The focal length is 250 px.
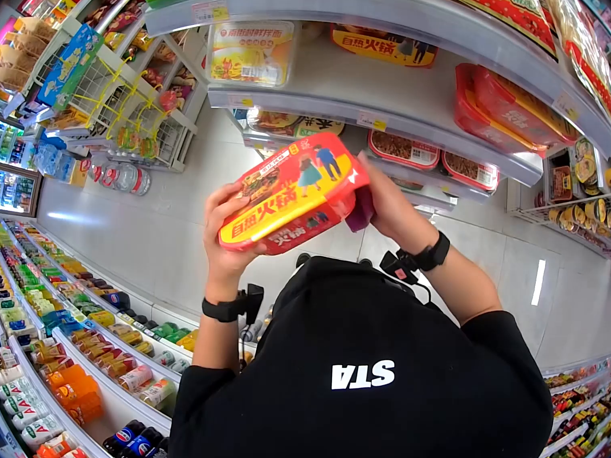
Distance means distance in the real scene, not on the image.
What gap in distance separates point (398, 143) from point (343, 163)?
0.289 m

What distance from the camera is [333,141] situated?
306 millimetres

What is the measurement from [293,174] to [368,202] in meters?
0.111

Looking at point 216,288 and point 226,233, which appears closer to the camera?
point 226,233

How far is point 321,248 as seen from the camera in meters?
1.416

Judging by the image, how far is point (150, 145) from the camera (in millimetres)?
1061

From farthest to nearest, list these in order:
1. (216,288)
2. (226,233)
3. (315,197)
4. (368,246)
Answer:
(368,246)
(216,288)
(226,233)
(315,197)

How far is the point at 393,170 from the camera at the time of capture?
71.6cm

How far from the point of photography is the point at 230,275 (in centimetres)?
34.2

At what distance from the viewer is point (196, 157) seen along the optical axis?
5.166 feet

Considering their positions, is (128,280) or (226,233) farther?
(128,280)

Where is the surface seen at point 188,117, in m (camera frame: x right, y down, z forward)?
(-0.797, -0.762, 1.424)

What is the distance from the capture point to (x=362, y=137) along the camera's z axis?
0.572 meters

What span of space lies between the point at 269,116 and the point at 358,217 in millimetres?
332

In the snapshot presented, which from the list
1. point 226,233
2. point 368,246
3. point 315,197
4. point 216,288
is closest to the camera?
point 315,197

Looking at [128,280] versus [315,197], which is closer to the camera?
[315,197]

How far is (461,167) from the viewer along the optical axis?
1.533ft

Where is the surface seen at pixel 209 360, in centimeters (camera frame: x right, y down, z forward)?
(-16.0, 21.9, 34.6)

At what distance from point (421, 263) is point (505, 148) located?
0.863 ft

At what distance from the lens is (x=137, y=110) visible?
0.951 meters

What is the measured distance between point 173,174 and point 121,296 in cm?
93.4

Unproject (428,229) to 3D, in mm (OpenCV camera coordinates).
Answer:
(172, 1, 316)

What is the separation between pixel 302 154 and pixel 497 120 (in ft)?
0.969
